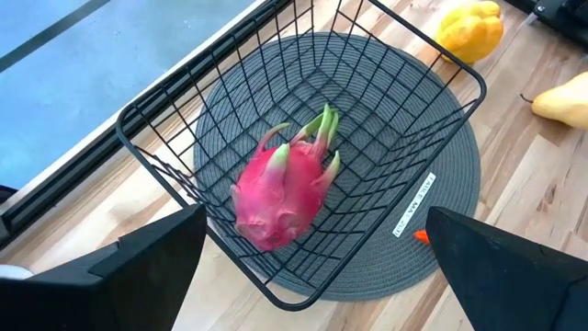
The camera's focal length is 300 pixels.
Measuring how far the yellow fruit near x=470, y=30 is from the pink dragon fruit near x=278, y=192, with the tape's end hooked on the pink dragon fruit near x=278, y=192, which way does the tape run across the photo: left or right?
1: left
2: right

2

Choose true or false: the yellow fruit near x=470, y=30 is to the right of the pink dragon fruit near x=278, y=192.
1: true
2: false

1

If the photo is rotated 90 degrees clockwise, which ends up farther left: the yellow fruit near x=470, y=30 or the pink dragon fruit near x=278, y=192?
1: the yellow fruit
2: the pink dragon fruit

2

